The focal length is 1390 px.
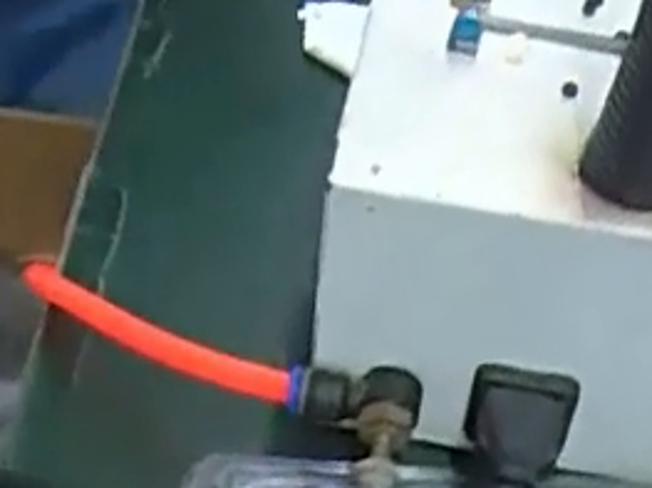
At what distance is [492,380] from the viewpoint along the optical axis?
387mm

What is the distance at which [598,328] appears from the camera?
14.59 inches

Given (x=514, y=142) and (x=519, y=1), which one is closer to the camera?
(x=514, y=142)

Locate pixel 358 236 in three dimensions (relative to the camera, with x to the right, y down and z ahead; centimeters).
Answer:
(0.8, -0.2, 36.2)

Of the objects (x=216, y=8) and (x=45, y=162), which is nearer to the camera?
(x=216, y=8)

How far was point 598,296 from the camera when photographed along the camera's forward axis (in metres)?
0.362

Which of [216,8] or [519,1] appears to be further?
[216,8]

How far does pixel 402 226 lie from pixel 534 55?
69 millimetres

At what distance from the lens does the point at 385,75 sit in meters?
0.384

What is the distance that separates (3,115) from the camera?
75.5 centimetres

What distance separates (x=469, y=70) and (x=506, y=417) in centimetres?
9.7

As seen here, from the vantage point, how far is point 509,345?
0.380 meters

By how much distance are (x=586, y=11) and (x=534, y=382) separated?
4.28 inches

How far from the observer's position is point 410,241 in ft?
1.183

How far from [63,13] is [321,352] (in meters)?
0.434

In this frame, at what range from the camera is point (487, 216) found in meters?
0.349

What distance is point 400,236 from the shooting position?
35.9 cm

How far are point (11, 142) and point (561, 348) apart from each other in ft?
1.535

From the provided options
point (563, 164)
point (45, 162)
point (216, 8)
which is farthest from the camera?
point (45, 162)

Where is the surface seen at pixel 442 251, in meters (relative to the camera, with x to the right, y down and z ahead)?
(0.030, 0.002, 0.361)

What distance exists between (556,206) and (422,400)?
7.9 centimetres

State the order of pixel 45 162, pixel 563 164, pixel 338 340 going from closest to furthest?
pixel 563 164 → pixel 338 340 → pixel 45 162

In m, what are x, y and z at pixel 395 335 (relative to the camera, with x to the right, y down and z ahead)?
(0.019, 0.026, 0.387)
